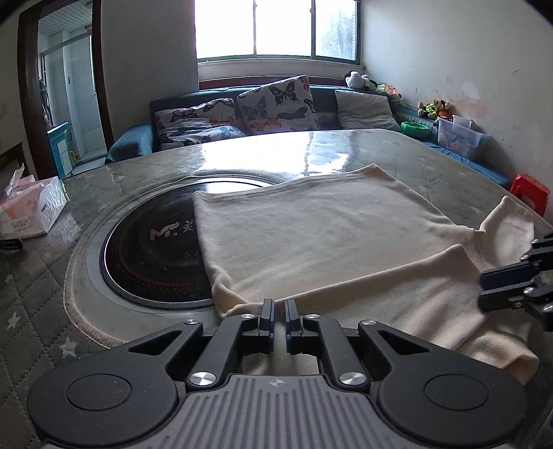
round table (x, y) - x=311, y=152
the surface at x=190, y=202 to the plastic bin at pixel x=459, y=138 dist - 211 centimeters
